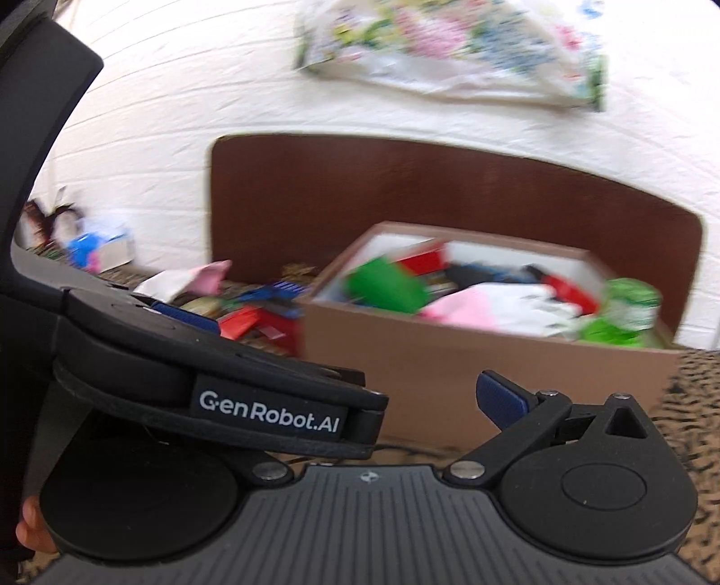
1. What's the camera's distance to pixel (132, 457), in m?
0.051 m.
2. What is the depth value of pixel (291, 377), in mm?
74 mm.
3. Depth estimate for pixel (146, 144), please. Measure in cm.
52.2 cm.
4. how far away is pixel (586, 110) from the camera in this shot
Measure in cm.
35.8 cm.
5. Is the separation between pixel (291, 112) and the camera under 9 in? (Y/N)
N.
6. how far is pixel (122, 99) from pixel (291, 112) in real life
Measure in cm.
44.1 cm.
